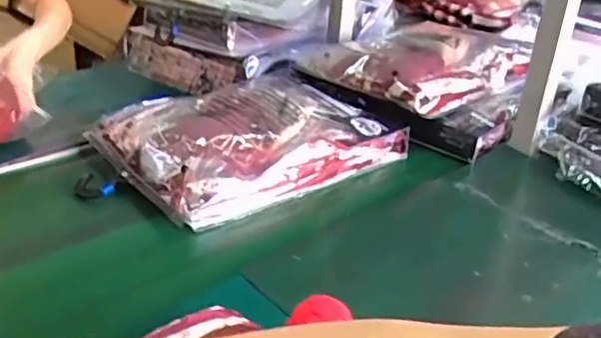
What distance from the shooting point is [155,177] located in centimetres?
82.1

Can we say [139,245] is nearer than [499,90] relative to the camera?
Yes

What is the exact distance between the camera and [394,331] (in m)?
0.345

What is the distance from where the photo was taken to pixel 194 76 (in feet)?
3.900

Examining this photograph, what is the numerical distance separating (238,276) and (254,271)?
0.019 meters

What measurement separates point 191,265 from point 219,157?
174mm

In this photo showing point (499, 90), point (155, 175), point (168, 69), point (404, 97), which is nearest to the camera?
point (155, 175)

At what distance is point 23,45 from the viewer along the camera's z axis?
3.212ft

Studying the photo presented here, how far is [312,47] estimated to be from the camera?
3.939 ft

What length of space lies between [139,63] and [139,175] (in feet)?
1.687

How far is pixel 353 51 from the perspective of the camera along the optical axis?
1125 millimetres

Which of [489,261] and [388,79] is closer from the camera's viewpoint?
[489,261]

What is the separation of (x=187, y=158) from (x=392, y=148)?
13.20 inches

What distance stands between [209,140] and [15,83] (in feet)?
1.171

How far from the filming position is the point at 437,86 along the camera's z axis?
3.202ft

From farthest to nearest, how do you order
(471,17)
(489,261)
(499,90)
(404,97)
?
(471,17) → (499,90) → (404,97) → (489,261)

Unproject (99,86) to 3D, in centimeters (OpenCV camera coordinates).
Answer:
(-41.0, -16.8, 125.3)

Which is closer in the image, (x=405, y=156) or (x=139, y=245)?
(x=139, y=245)

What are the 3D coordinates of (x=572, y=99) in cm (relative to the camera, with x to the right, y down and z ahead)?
(53.4, -13.6, 120.7)

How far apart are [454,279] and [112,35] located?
6.508 feet

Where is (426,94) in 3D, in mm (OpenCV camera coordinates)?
(199, -117, 968)

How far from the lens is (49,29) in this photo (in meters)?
1.181

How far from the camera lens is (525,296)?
0.695 meters
